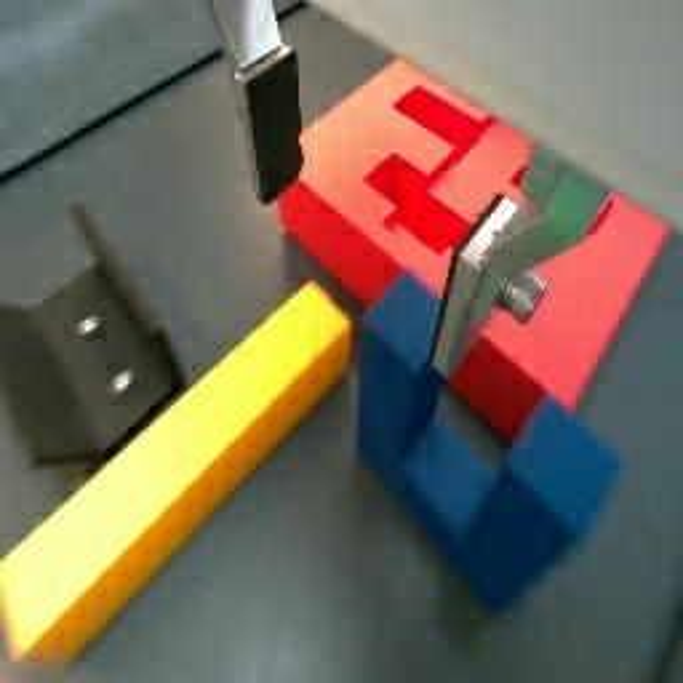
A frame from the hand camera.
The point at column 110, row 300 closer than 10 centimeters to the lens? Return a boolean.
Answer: false
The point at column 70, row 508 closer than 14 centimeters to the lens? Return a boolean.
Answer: false
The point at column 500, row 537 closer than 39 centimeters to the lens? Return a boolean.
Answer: true
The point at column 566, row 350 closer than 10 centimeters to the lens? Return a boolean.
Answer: false
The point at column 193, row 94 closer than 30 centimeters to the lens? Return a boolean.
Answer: false
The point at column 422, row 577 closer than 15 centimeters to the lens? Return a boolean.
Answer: false
